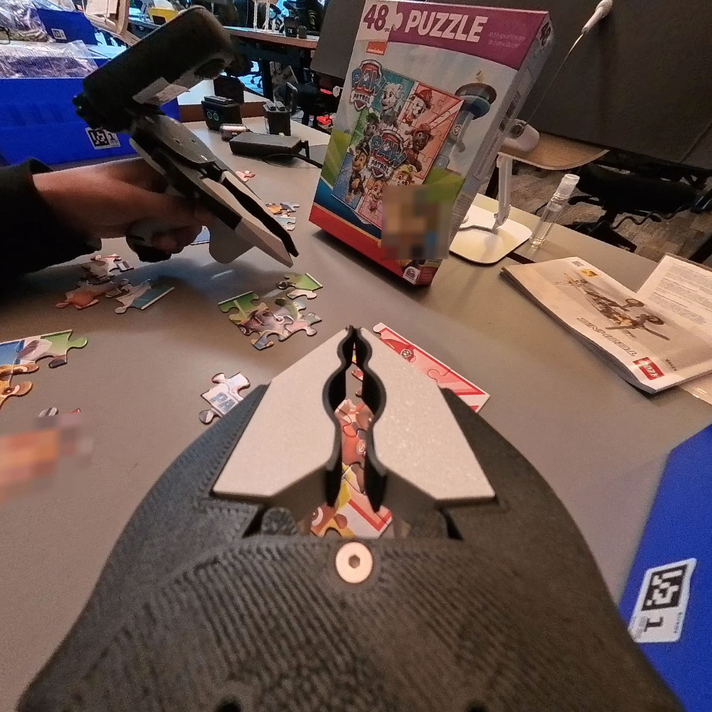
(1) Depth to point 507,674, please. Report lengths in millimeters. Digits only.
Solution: 39
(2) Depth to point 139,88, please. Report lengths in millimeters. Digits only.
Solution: 221
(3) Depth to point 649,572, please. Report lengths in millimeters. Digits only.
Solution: 152
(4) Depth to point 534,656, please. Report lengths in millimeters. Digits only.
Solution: 41
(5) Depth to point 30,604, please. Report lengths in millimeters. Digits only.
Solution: 139
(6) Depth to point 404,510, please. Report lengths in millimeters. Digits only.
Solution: 71
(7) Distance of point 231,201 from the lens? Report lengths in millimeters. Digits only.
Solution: 265
